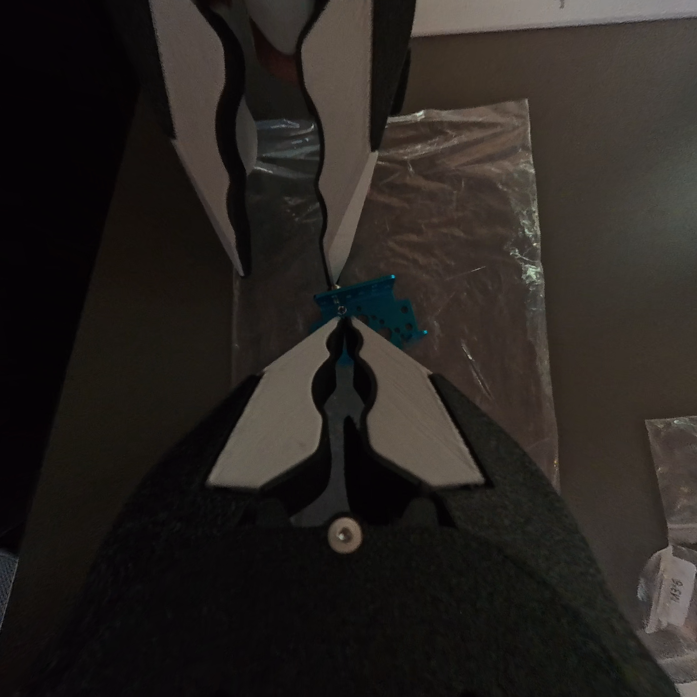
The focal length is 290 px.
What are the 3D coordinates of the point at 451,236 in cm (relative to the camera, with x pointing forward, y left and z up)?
(16.9, -5.9, 6.5)

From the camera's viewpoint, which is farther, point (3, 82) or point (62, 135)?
point (62, 135)

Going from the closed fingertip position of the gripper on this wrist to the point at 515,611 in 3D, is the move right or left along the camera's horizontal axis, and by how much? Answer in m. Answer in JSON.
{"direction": "right", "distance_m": 0.025}

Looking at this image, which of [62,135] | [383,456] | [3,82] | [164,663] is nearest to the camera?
[164,663]

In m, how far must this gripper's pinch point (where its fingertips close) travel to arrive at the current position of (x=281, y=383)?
0.069

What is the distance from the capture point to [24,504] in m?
0.198

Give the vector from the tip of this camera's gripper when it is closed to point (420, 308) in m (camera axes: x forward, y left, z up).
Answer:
(0.014, -0.042, 0.008)

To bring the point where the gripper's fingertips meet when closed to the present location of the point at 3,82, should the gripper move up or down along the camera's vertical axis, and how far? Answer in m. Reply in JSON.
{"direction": "up", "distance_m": 0.109}

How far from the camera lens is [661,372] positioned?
15.2 centimetres

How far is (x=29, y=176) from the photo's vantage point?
5.94 inches

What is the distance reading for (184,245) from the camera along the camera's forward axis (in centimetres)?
18.2

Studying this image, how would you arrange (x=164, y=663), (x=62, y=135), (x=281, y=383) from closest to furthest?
1. (x=164, y=663)
2. (x=281, y=383)
3. (x=62, y=135)

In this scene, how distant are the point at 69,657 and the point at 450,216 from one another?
202 mm

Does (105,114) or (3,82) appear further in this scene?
(105,114)

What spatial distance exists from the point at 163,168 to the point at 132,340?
112 millimetres

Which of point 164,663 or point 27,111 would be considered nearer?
point 164,663

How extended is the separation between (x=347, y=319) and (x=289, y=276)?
6.0 cm

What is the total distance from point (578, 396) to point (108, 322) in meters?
0.274

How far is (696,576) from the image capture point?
140 mm

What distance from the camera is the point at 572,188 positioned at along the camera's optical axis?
0.166 m

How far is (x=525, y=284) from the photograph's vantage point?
0.534 ft

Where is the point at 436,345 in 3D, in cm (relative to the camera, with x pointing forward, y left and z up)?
(16.4, -4.9, 0.2)

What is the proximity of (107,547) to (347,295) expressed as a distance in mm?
130

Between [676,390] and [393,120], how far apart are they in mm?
216

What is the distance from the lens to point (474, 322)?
0.535 feet

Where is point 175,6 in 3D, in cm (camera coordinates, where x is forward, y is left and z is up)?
(9.7, 5.7, 11.3)

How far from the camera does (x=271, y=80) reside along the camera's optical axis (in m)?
0.188
